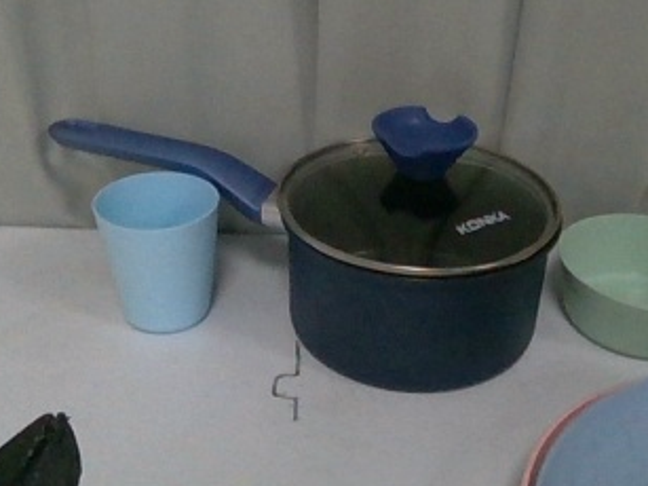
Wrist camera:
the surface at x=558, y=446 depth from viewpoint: 42.2 cm
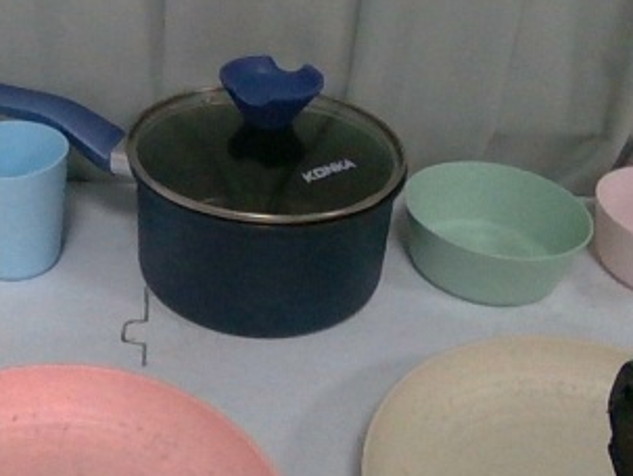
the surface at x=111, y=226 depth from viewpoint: 58.7 cm
